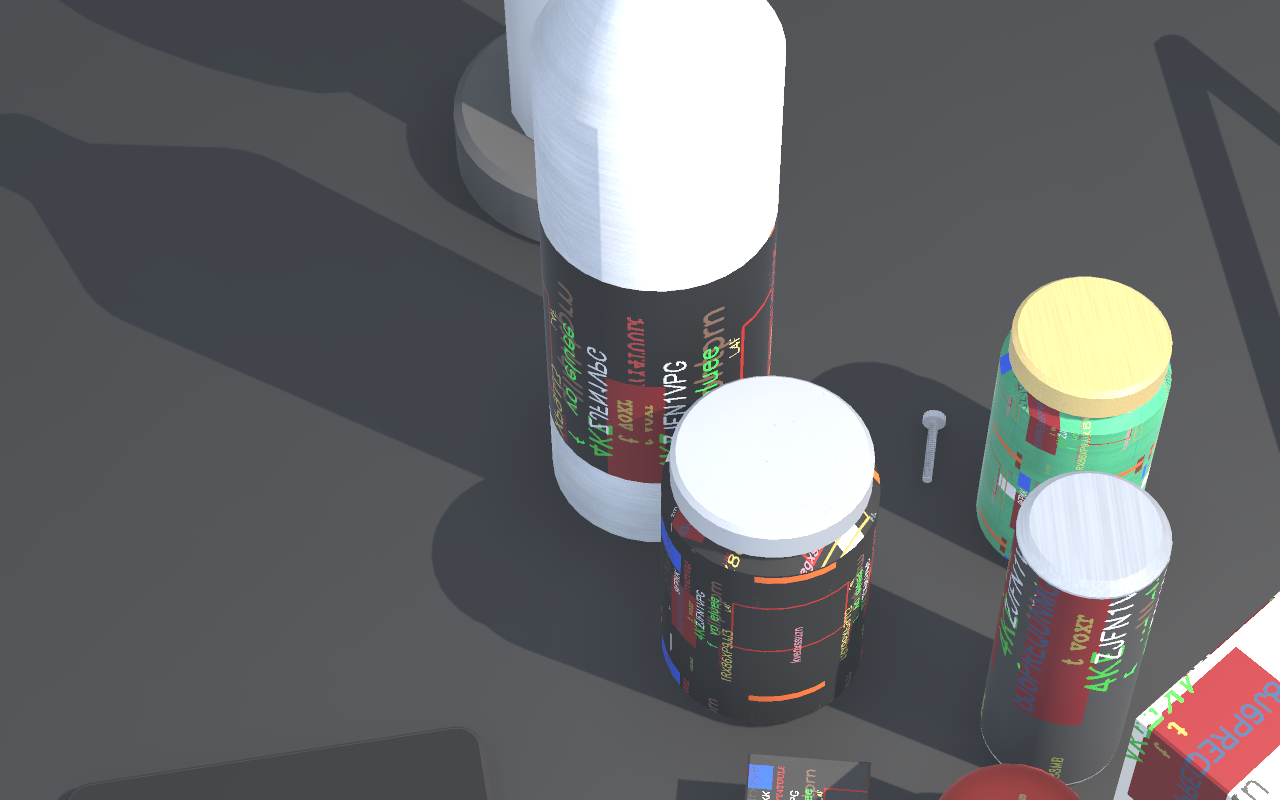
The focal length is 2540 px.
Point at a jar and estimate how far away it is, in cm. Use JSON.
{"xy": [767, 548], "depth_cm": 87.8}
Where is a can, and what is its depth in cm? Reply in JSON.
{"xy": [1074, 623], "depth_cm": 86.3}
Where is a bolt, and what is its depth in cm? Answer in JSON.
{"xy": [933, 426], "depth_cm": 105.0}
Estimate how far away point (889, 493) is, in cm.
103.7
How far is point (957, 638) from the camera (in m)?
0.99
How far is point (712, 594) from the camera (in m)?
0.91
